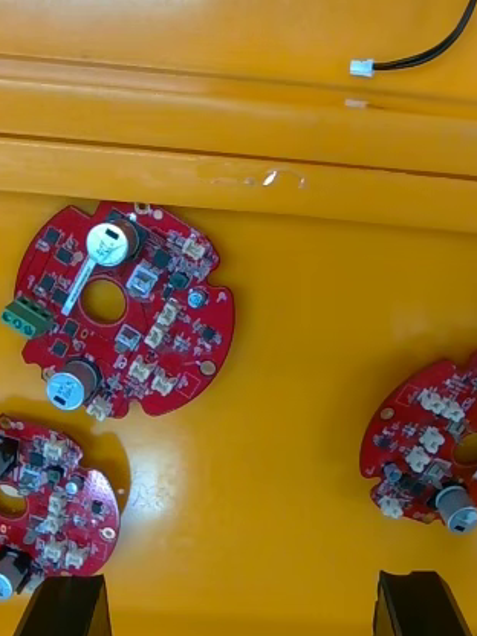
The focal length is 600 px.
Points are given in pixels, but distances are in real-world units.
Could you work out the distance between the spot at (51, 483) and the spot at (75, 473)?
1.3 cm
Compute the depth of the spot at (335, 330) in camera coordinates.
25.6 cm
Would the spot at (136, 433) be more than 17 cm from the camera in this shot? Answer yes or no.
yes
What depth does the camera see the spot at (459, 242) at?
24.2 cm
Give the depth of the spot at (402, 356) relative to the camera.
26.1 cm
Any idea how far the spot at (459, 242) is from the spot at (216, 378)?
11.7 cm
